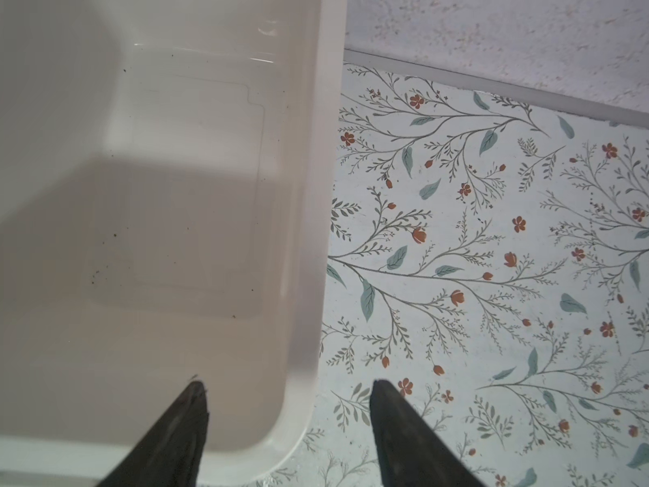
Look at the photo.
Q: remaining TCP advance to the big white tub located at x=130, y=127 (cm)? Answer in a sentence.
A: Along the gripper's pointing direction, the big white tub located at x=130, y=127 lies ahead of the fingertips by 25.9 centimeters.
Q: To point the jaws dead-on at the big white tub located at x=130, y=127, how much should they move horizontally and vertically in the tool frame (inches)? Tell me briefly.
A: Shift 6.8 inches left and 2.3 inches up.
